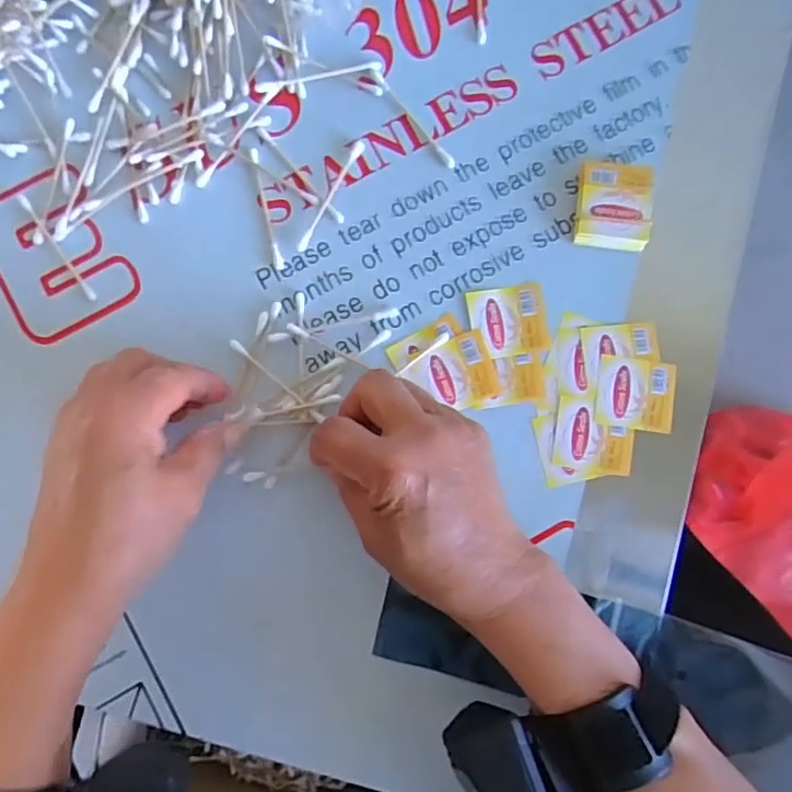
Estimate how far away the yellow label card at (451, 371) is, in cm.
34.2
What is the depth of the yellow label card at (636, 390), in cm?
34.2
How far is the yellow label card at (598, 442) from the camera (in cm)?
34.0
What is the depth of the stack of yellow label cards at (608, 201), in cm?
35.0
